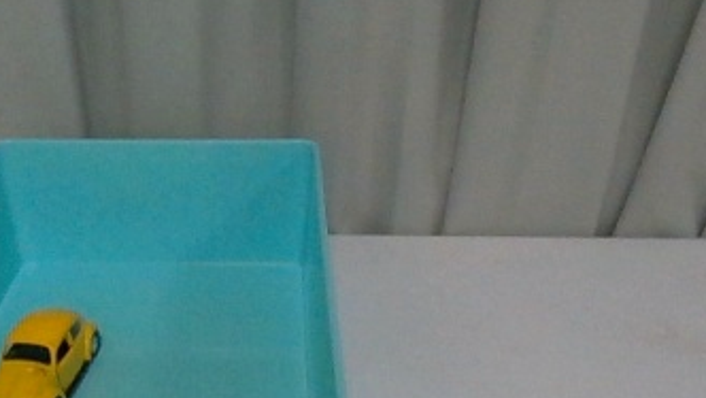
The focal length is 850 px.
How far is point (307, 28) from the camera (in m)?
0.592
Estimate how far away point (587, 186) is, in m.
0.655
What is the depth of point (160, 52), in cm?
60.5
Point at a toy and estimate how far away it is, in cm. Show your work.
Location: (52, 343)
Endpoints: (3, 350), (73, 387)
Span in pixels = √((73 − 3)² + (387 − 350)²) = 79 px
Actual span ≈ 4.5 cm
Distance from the camera = focal length × actual span / span in pixels = 850 × 4.5 / 79 = 48.4 cm
